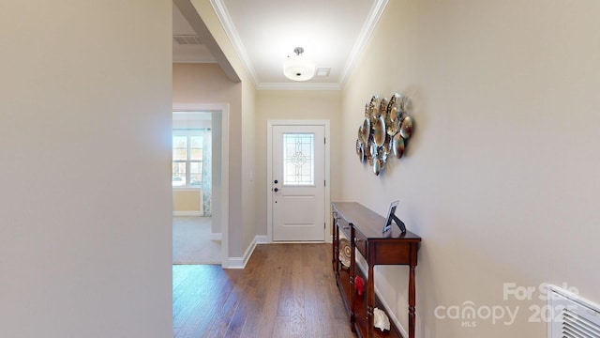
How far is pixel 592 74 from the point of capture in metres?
0.71

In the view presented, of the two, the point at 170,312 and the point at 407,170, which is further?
the point at 407,170

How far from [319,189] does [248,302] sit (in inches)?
90.8

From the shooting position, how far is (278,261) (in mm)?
3578

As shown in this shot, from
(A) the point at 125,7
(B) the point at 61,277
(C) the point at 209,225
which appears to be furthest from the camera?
(C) the point at 209,225

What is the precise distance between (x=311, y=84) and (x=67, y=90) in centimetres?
381

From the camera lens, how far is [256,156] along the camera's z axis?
4387mm

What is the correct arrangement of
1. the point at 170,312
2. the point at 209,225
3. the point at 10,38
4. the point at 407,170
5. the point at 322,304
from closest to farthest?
the point at 10,38, the point at 170,312, the point at 407,170, the point at 322,304, the point at 209,225

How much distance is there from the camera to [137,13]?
1180 millimetres

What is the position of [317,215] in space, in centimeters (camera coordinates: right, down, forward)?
(30, 79, 445)

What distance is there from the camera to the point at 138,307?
1.19 metres

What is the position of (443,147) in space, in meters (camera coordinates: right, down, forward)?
(0.78, -0.11, 1.41)

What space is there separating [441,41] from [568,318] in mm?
1321

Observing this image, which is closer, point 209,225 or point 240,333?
point 240,333

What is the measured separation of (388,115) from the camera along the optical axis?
205cm

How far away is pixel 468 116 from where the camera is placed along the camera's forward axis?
122 cm

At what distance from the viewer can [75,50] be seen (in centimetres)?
85

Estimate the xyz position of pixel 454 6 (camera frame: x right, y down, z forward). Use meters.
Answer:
(0.78, -0.82, 1.32)

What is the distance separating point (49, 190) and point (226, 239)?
276 cm

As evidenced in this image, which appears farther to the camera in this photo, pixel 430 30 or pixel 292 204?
pixel 292 204

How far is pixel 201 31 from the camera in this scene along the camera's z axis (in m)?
2.13

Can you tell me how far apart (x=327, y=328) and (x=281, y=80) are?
345 centimetres

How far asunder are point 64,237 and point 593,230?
1.54 meters
